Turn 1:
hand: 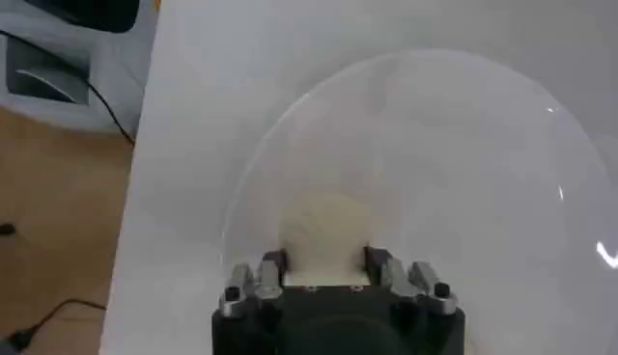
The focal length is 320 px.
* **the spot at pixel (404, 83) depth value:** 22.9 centimetres
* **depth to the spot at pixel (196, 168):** 23.2 centimetres
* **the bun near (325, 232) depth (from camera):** 20.2 centimetres
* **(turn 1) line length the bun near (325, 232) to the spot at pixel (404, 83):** 12.3 centimetres
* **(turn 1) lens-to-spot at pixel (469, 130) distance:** 24.3 centimetres
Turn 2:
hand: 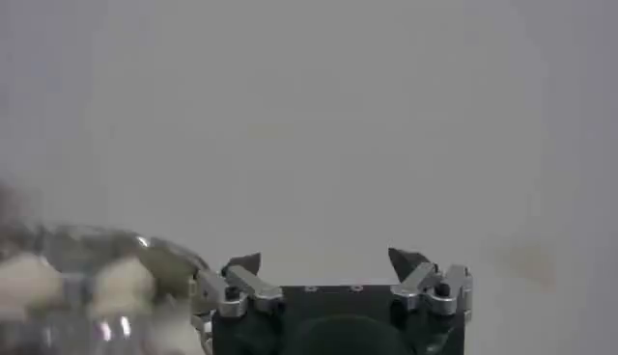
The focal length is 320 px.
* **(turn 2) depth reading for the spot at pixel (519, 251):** 46.8 centimetres
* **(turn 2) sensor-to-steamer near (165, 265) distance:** 46.6 centimetres
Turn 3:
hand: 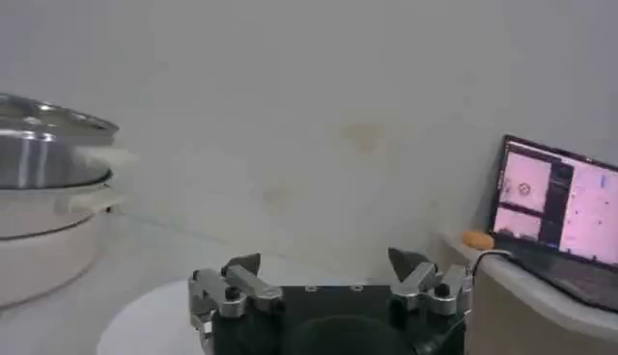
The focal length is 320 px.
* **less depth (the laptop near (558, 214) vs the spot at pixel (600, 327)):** the spot at pixel (600, 327)
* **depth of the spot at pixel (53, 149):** 34.6 centimetres
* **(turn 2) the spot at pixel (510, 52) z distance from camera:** 48.8 centimetres
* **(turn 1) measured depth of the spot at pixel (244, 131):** 23.5 centimetres
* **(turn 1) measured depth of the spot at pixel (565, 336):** 25.7 centimetres
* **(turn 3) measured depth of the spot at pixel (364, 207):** 71.2 centimetres
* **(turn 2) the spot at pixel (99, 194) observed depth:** 72.7 centimetres
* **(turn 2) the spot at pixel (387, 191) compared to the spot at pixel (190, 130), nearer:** the spot at pixel (387, 191)
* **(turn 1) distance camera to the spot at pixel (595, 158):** 24.1 centimetres
